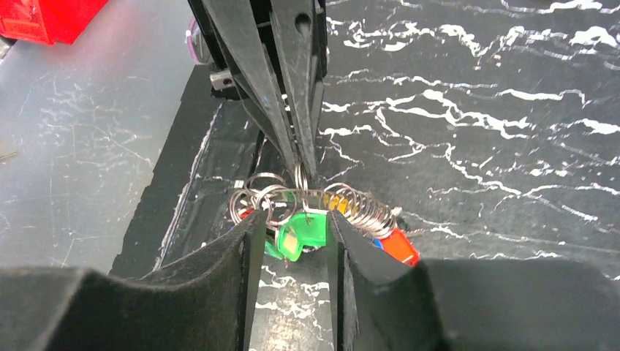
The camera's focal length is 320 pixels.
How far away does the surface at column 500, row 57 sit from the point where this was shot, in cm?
36.6 centimeters
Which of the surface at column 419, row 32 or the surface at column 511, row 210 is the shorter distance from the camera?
the surface at column 511, row 210
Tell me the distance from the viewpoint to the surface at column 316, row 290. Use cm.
28.9 centimeters
